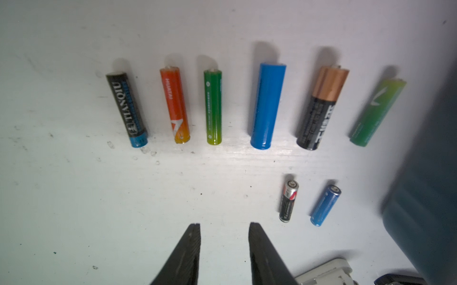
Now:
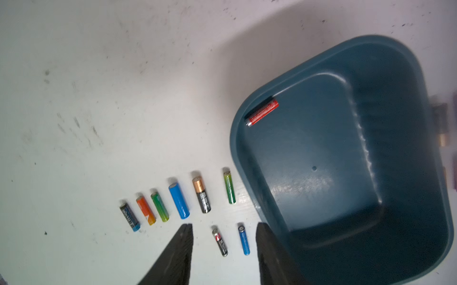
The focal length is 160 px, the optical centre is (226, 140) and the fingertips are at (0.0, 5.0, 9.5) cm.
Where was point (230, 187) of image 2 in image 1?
[383, 113]
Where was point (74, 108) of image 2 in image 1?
out of view
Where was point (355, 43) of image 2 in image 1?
out of view
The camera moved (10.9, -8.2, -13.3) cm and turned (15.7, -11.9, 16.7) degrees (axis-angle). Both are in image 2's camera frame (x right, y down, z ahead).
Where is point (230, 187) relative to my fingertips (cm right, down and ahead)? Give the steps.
Match in image 1: (383, 113)
Lens distortion: small
Corrected for the turn = (383, 113) rotated by (-15.7, 11.9, -16.7) degrees = (440, 97)
Shift in x = 440 - 230 = 210 px
Pixels from centre = 440 - 226 = 214 px
Depth = (focal length × move right - pixels from centre × move ahead) / shift = (160 × 10.9 - 214 × (-13.3)) / 210 = (1744 - (-2846.2)) / 210 = 4590.2 / 210 = 21.9 cm
Right of the camera ≈ 0.5 cm
Down from the camera ≈ 6.0 cm
Offset = (right, down, depth) - fingertips = (0.5, 6.0, 21.9) - (0.0, 5.0, 9.5) = (0.5, 1.0, 12.4) cm
Would closing now pinch that exact spot? no
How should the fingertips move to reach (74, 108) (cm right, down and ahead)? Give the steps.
Match in image 1: out of view, so can't triangulate
Depth ≈ 21.1 cm
Right of the camera ≈ -20.1 cm
Down from the camera ≈ -4.0 cm
Offset = (right, down, depth) - fingertips = (-20.1, -4.0, 21.1) - (0.0, 5.0, 9.5) = (-20.1, -9.0, 11.6) cm
Would closing now pinch that exact spot? no
